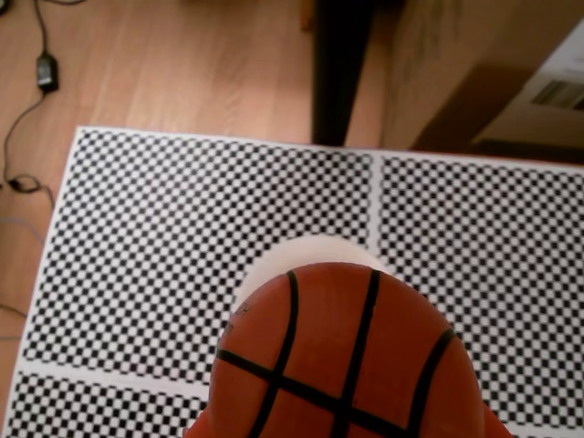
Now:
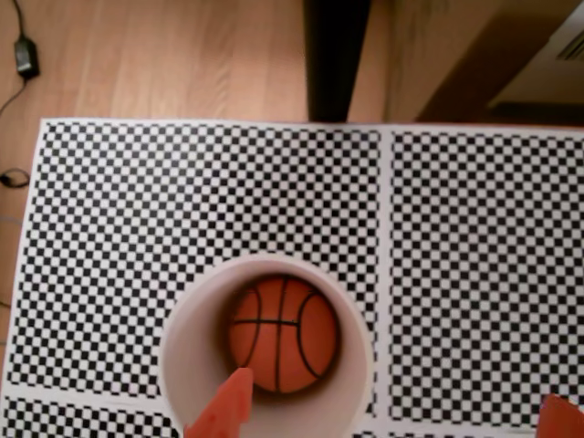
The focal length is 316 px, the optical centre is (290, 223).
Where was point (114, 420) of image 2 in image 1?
[120, 397]
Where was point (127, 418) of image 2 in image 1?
[133, 396]
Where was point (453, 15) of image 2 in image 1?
[441, 61]
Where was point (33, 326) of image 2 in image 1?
[53, 307]
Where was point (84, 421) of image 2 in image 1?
[92, 397]
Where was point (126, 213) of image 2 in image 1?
[147, 211]
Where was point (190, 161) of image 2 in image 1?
[206, 171]
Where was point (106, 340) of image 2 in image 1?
[119, 324]
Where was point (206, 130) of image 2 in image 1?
[223, 145]
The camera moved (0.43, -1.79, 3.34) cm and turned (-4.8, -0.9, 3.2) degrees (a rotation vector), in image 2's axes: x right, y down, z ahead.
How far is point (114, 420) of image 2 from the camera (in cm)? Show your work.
Match in image 1: (120, 397)
Lens distortion: small
Without the rotation = (120, 397) rotated by (4.8, 0.9, -3.2) degrees = (142, 371)
Parallax in y = 371 − 420 = -49 px
Pixels from centre = 371 − 223 = 148 px
Depth = (focal length × move down − pixels from centre × move ahead) / parallax = (316 × (-1.79) − 148 × 3.34) / (-49) = (-565.64 − 494.32) / (-49) = -1059.96 / (-49) = 21.6 cm
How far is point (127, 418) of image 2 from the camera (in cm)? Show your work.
Match in image 1: (133, 396)
Lens distortion: small
Without the rotation = (133, 396) rotated by (4.8, 0.9, -3.2) degrees = (154, 370)
Parallax in y = 370 − 418 = -48 px
Pixels from centre = 370 − 223 = 147 px
Depth = (focal length × move down − pixels from centre × move ahead) / parallax = (316 × (-1.79) − 147 × 3.34) / (-48) = (-565.64 − 490.98) / (-48) = -1056.62 / (-48) = 22.0 cm
